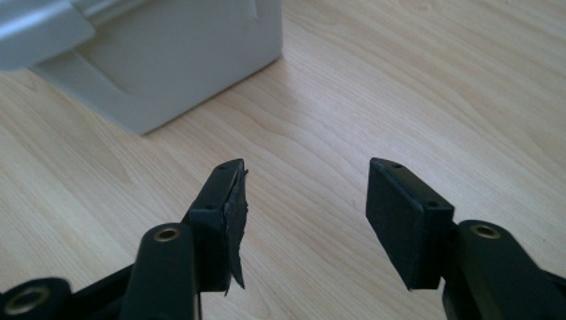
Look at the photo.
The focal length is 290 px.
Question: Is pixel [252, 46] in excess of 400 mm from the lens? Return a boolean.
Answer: False

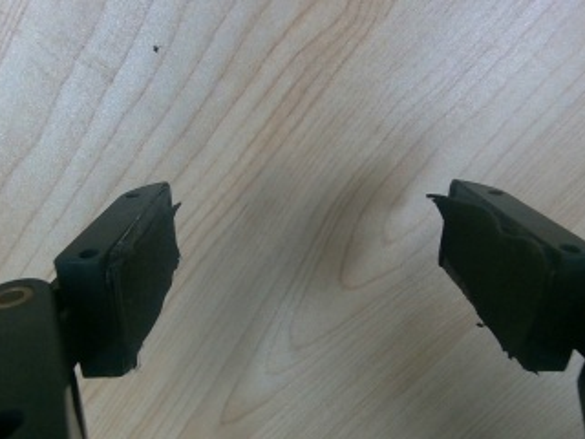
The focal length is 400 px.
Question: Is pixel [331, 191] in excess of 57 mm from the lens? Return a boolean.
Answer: True

